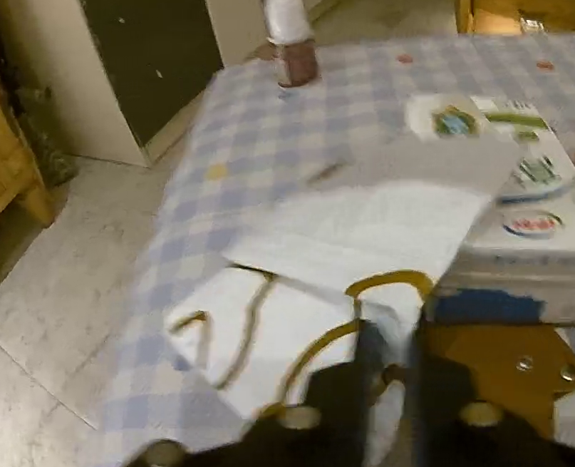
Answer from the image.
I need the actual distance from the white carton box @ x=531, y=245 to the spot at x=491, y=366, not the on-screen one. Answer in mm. Estimated: 43 millimetres.
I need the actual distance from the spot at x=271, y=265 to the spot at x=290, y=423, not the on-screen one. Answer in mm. Estimated: 87 millimetres.
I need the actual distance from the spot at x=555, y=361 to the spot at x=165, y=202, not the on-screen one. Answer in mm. Estimated: 233 millimetres.
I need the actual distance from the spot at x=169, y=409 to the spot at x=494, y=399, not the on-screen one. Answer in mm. Estimated: 125 millimetres.
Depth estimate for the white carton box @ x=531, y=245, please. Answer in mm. Its depth is about 118 millimetres.
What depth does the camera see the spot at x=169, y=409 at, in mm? Depth: 167 millimetres.
